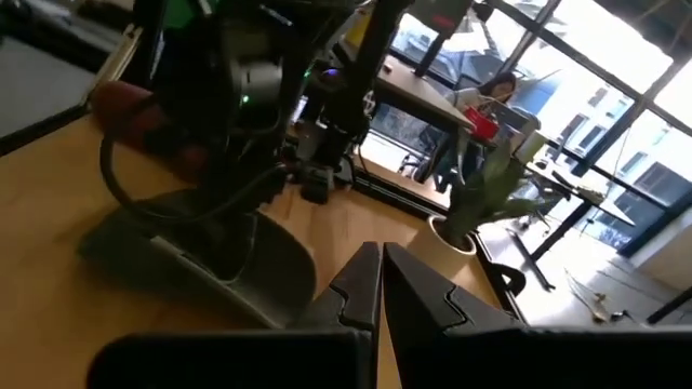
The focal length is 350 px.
Operator: Compare the depth of pixel (653, 214) and pixel (513, 61). Which is farther?
(A) pixel (653, 214) (B) pixel (513, 61)
Robot: A
Operator: What's the depth to pixel (615, 102)?
(A) 11.8 ft (B) 6.1 ft
Robot: A
Operator: Say whether pixel (581, 37) sits closer to the lens than pixel (103, 53) does.
(A) No (B) Yes
Robot: A
Operator: Checking: how far is pixel (562, 38) from my camera right now?
(A) 10.9 ft (B) 6.4 ft
Robot: A
